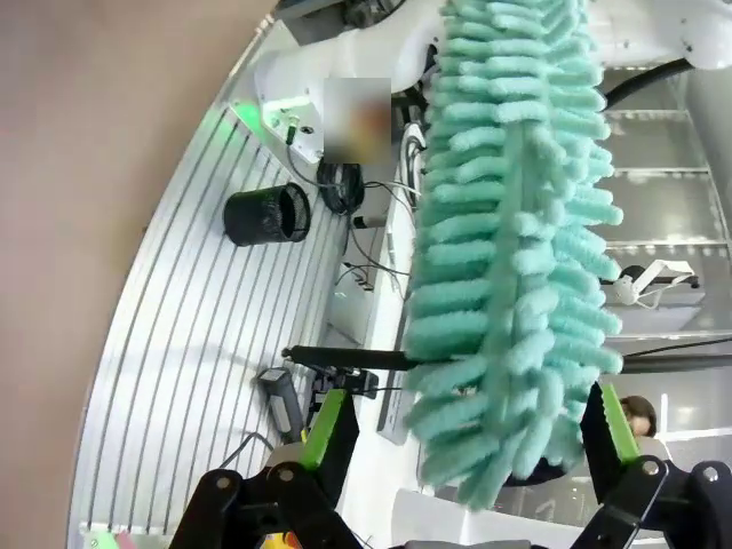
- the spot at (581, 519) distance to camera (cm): 180
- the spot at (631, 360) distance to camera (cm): 39
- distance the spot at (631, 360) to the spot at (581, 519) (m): 2.08
